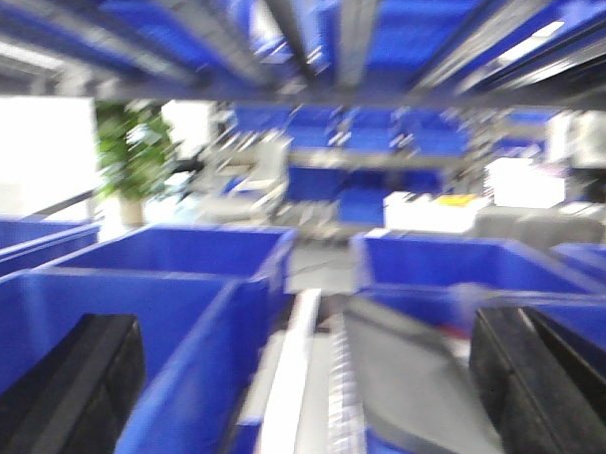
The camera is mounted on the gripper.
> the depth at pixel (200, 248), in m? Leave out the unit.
1.090
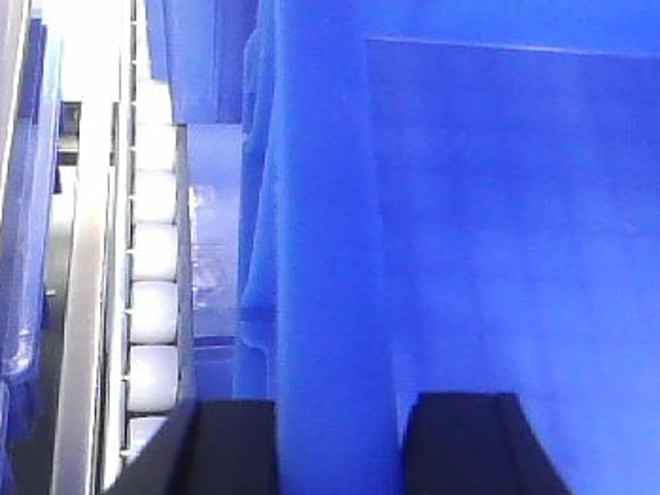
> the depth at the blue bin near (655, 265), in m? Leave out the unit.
0.332
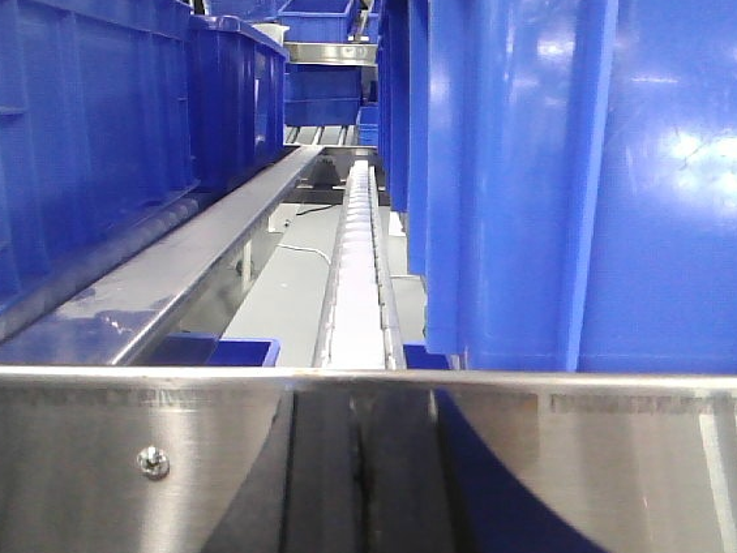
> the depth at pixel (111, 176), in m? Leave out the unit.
0.403
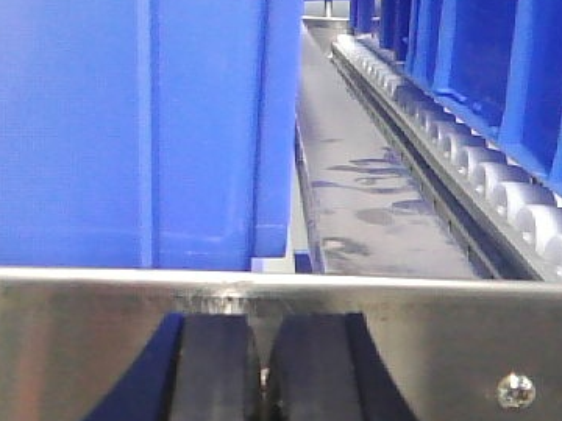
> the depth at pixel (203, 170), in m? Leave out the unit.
0.223
